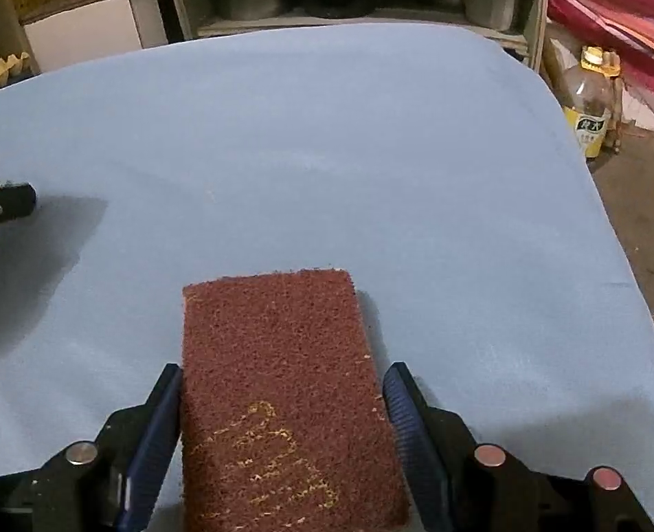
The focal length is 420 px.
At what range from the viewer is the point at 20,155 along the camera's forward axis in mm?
243

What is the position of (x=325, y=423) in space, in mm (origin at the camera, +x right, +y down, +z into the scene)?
(0, 40, 104)

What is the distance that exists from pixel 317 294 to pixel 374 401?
0.038m

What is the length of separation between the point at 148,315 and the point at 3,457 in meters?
0.082

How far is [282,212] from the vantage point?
183mm

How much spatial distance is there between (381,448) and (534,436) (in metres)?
0.053

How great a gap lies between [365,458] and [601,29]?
1.315 metres

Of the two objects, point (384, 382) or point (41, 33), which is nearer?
point (384, 382)

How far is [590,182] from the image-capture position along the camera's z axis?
19.4 centimetres

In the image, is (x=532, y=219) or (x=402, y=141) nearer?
(x=532, y=219)

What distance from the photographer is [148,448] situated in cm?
7.7

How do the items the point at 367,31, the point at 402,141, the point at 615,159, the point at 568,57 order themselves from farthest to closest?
the point at 615,159 > the point at 568,57 > the point at 367,31 > the point at 402,141

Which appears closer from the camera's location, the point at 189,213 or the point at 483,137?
the point at 189,213

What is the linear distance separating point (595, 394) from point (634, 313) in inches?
1.76

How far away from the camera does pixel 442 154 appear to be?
0.204 m

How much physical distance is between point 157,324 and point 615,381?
0.170 m

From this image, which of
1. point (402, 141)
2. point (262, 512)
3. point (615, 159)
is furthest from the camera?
point (615, 159)

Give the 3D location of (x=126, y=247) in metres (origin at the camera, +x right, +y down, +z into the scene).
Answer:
(-0.090, -0.008, 0.175)

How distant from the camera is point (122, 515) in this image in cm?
5.9

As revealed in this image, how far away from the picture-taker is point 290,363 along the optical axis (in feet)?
0.376

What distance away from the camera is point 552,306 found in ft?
0.471

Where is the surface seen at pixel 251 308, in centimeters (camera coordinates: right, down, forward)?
(-2.3, 1.3, 12.6)

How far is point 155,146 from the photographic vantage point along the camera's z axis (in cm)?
22.7
